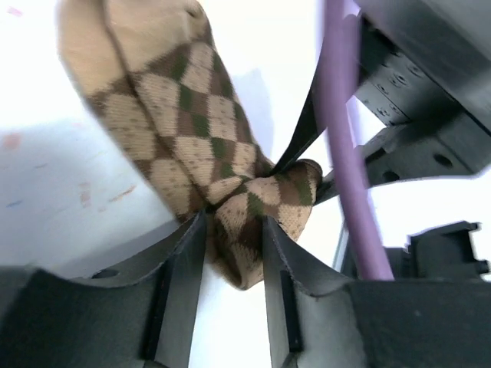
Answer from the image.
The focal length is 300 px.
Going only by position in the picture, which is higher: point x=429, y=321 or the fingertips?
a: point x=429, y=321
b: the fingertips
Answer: b: the fingertips
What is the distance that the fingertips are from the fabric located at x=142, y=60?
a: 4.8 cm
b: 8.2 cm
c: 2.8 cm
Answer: b: 8.2 cm
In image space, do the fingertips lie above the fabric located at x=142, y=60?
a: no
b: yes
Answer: a: no
